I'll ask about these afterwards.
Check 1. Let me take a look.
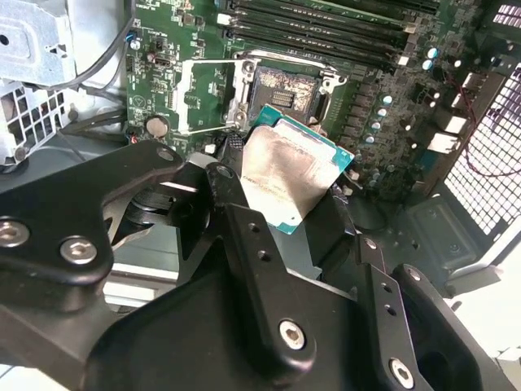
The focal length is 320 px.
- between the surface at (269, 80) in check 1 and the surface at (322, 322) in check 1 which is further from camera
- the surface at (269, 80) in check 1
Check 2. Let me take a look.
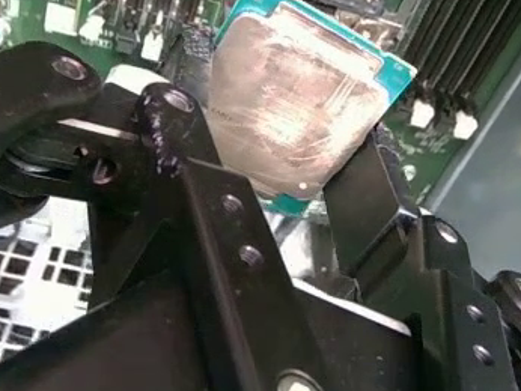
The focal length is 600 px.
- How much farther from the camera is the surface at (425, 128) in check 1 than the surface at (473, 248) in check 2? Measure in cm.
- 4.2 centimetres
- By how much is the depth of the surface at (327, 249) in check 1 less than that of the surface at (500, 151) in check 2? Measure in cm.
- 12.5 centimetres
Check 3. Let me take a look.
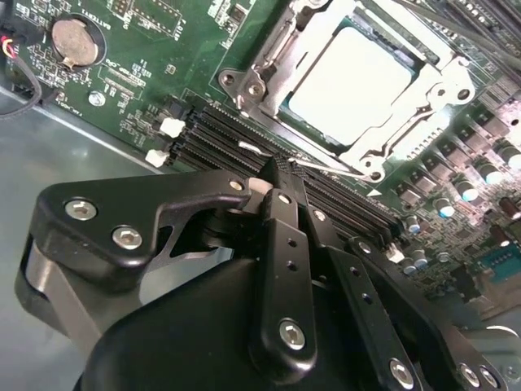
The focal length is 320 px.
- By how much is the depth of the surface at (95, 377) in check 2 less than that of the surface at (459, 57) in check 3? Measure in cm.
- 7.6 centimetres
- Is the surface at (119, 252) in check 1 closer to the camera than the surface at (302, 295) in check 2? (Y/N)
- N
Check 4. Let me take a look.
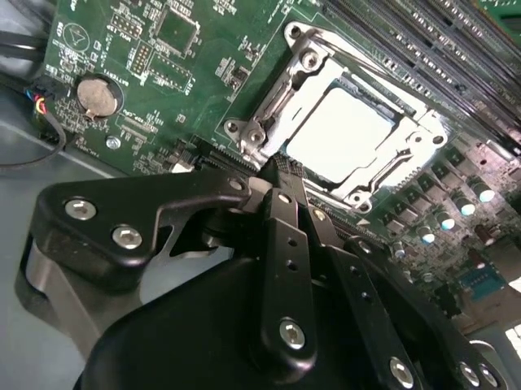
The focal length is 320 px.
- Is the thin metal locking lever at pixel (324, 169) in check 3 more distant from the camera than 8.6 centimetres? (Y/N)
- Y
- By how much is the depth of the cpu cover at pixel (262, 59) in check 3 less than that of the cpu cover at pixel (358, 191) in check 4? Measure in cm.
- 4.5 centimetres
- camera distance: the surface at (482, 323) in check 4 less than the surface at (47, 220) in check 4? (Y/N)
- N
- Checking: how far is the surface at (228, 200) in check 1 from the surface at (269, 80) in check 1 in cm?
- 21.5 centimetres
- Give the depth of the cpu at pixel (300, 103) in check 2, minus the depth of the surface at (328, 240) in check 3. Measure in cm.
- 2.9 centimetres
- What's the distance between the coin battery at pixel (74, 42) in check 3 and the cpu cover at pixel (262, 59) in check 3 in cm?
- 8.4 centimetres
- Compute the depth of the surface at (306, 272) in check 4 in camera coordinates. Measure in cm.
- 8.3 centimetres
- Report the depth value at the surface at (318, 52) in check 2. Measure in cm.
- 13.3 centimetres
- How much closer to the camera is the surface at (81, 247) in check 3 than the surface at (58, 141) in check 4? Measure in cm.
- 11.1 centimetres
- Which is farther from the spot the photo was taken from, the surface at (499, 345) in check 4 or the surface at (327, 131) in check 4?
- the surface at (499, 345) in check 4
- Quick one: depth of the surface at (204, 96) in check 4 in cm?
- 16.5 centimetres
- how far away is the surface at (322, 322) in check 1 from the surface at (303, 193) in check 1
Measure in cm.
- 7.2 centimetres
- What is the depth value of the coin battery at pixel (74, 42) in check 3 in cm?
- 14.2 centimetres
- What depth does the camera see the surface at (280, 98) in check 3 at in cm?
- 14.9 centimetres
